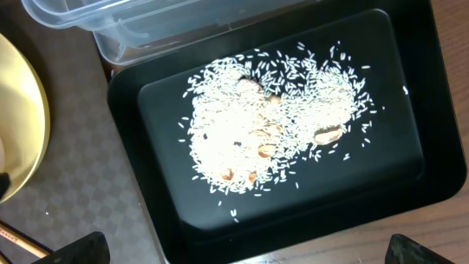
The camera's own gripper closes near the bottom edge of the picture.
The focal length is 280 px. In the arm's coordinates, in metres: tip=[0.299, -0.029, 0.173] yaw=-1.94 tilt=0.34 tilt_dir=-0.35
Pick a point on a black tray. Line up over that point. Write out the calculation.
Black tray: at (438, 174)
Going straight down, the gripper lands at: (245, 173)
Error right in the image ≈ 0.181 m
Error up in the image ≈ 0.004 m
Image right, in the arm's axes = (cos(yaw), sin(yaw)) = (cos(-1.94), sin(-1.94)) = (-0.361, -0.933)
Image up, in the arm's axes = (-sin(yaw), cos(yaw)) = (0.933, -0.361)
Move = error right × image right + error up × image up = 0.181 × (-0.361, -0.933) + 0.004 × (0.933, -0.361) = (-0.062, -0.170) m
Target = tip + move = (0.299, -0.029) + (-0.062, -0.170) = (0.237, -0.199) m
Length of the move = √((-0.062)² + (-0.170)²) = 0.181 m
Lined up before moving (within 0.02 m)? 0.181 ≥ 0.02, so no
